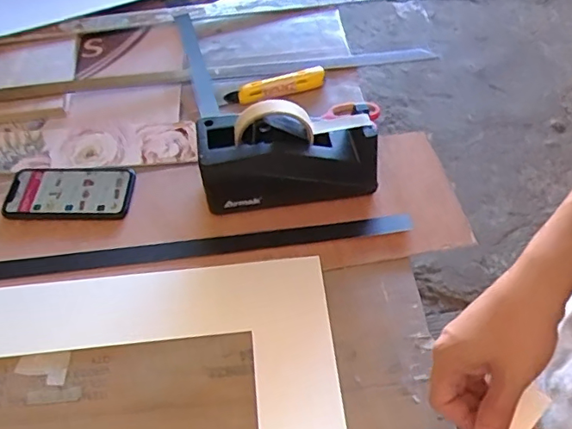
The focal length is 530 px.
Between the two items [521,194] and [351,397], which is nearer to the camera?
[351,397]

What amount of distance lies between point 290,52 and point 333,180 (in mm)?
303

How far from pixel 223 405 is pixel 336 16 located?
0.639 meters

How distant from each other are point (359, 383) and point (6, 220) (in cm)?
44.8

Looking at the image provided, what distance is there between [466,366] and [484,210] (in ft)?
4.268

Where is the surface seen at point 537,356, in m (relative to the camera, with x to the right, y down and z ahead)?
(0.169, 0.095, 0.355)

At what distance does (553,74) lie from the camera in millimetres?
1951

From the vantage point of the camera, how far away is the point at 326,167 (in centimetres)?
58.9

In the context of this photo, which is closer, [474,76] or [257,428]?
[257,428]

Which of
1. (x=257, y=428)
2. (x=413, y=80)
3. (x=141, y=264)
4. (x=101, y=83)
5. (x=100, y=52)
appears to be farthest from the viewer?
(x=413, y=80)

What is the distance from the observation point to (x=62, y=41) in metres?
0.821

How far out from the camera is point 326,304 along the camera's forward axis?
0.560m

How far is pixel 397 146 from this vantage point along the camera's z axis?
26.53 inches

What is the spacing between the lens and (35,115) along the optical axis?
73.0 centimetres

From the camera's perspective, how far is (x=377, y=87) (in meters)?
1.783

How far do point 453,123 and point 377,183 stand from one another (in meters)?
1.254

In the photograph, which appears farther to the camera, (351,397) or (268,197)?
(268,197)

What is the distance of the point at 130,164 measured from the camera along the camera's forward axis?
0.681 meters

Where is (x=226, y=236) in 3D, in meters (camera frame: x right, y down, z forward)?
(-0.069, 0.025, 0.609)

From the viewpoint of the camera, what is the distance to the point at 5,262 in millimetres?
597

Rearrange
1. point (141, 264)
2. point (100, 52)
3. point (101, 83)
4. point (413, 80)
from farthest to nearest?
point (413, 80) > point (100, 52) > point (101, 83) > point (141, 264)

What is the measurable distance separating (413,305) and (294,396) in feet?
0.519

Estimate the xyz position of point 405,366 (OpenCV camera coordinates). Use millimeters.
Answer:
(117, 149, 518)
